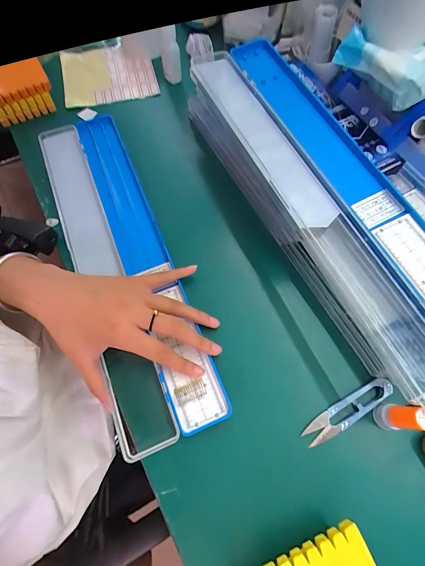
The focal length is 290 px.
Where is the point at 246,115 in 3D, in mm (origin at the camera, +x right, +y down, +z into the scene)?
(44, -218, 376)

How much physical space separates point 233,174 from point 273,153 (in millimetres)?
74

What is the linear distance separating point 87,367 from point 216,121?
33.2 cm

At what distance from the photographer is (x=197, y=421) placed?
0.926 feet

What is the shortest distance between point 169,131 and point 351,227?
13.28 inches

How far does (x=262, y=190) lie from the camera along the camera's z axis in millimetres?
332

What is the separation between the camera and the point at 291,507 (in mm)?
259

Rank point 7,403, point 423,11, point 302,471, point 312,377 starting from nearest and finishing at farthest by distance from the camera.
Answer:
point 7,403 → point 302,471 → point 312,377 → point 423,11

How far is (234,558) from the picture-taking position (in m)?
0.246

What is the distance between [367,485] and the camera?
271 millimetres

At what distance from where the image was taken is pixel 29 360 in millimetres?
270

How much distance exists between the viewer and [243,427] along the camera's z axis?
293 millimetres

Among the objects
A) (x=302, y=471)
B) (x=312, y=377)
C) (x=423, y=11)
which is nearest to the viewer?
(x=302, y=471)

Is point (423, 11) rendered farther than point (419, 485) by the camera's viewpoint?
Yes

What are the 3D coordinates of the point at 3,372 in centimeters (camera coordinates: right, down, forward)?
(-17.5, 7.5, 24.2)

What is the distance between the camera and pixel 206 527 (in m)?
0.255

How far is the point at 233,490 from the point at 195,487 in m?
0.035

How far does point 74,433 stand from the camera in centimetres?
32.7

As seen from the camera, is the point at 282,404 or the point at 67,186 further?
the point at 67,186

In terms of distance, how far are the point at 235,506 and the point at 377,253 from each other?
265 millimetres

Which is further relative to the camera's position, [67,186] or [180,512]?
[67,186]

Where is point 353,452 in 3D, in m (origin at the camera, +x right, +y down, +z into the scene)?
(0.135, 0.163, 0.278)

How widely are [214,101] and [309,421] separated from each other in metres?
0.370
